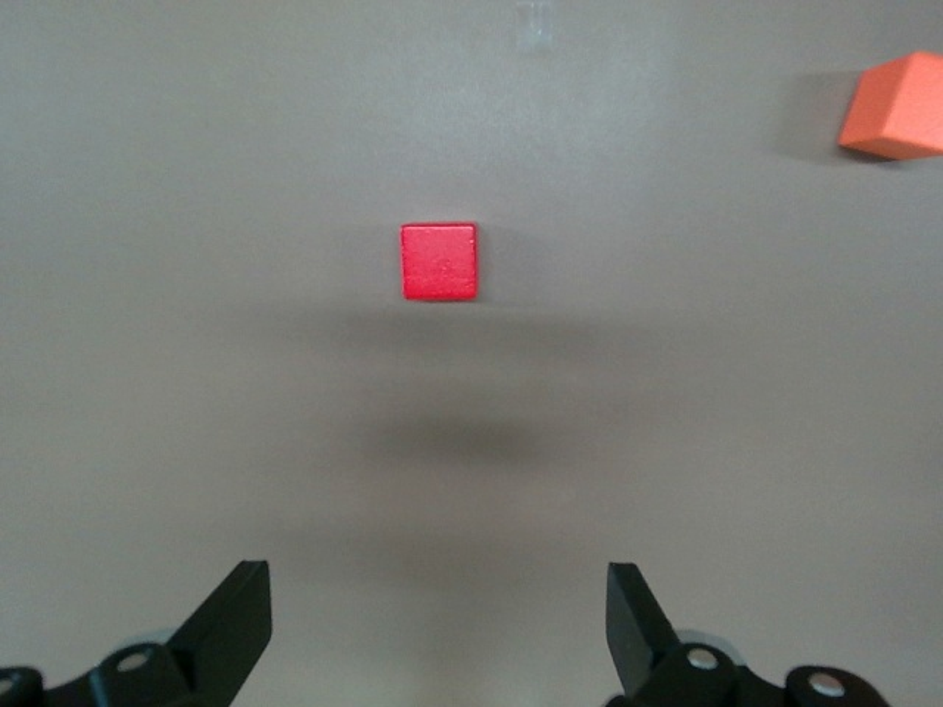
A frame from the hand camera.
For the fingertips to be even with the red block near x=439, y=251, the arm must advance 9 inches.
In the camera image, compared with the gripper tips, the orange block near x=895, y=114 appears higher.
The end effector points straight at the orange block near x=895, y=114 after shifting 10 inches to the right and 8 inches up.
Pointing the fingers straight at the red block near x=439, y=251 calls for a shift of 1 inch to the left and 4 inches up.
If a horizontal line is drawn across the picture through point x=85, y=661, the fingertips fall above it.
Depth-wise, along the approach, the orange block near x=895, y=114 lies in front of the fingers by 8 inches.
